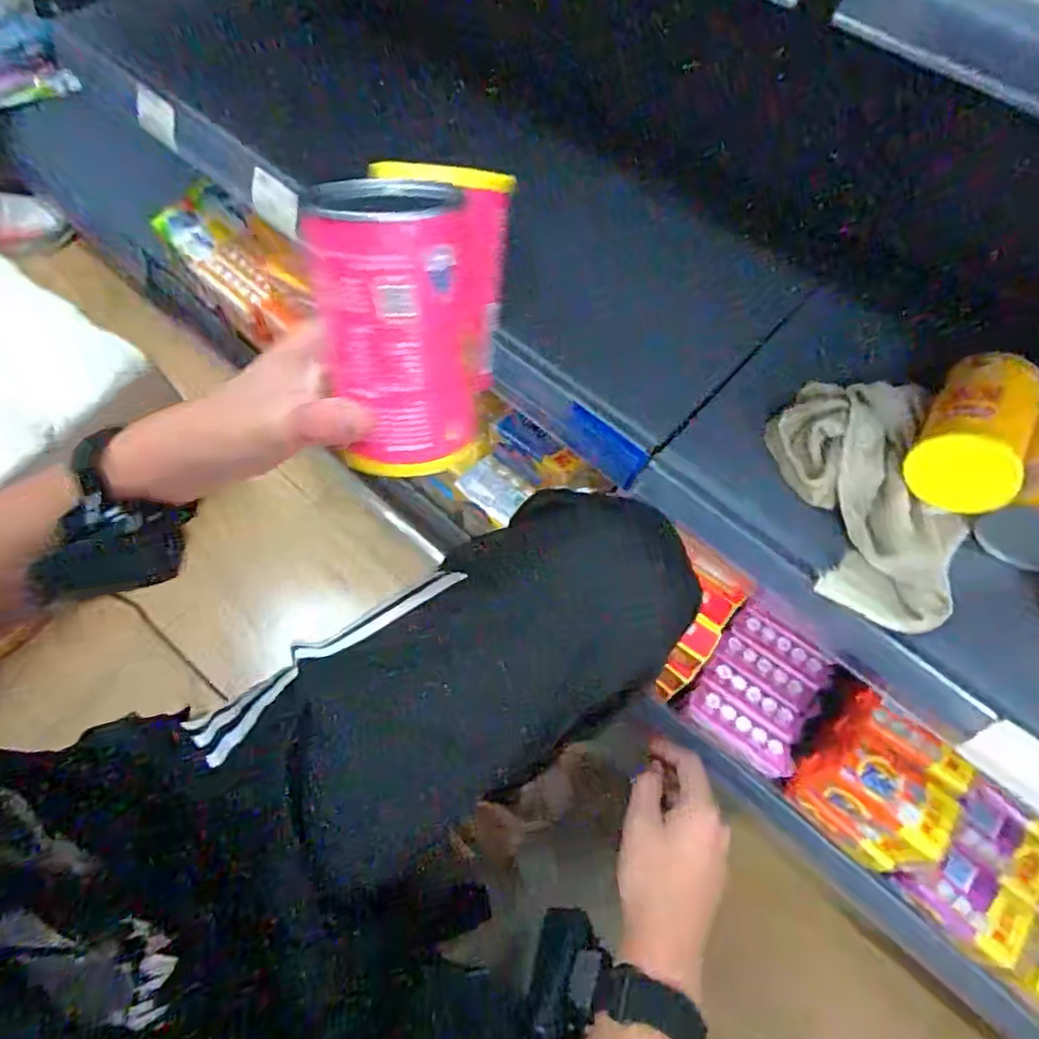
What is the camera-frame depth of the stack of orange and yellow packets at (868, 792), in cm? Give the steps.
Opposite edges: (817, 740), (951, 842)
Real size across the view ~ 17.1 cm
Apparent size = sqrt((951 - 817)**2 + (842 - 740)**2) = 168 px
Focal length ~ 640 px
Distance from the camera = focal length * real size / apparent size = 640 * 17.1 / 168 = 65.1 cm
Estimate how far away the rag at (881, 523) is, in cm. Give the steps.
Opposite edges: (832, 382), (914, 635)
Real size across the view ~ 20.2 cm
Apparent size = sqrt((914 - 832)**2 + (635 - 382)**2) = 266 px
Distance from the camera = focal length * real size / apparent size = 640 * 20.2 / 266 = 48.6 cm
